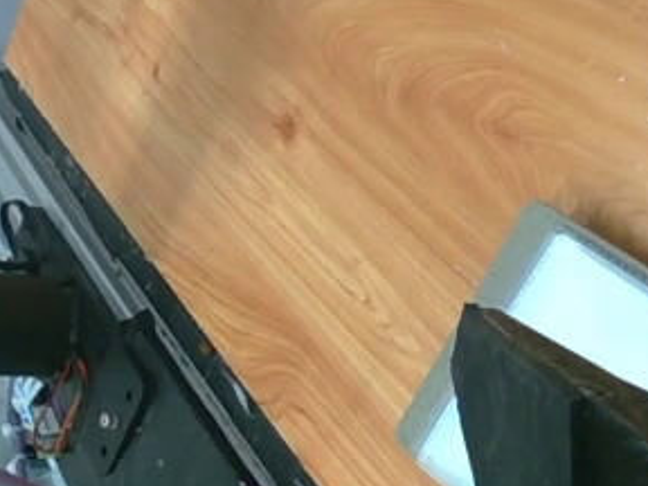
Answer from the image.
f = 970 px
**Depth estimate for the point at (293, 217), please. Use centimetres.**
Approximately 45.7 cm.

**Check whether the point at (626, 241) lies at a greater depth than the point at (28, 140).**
No.

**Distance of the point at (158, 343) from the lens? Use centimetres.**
Approximately 53.1 cm.

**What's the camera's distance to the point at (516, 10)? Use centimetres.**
Approximately 37.3 cm.

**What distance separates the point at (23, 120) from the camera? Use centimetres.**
Approximately 69.4 cm.

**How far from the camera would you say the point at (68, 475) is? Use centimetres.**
Approximately 58.0 cm.

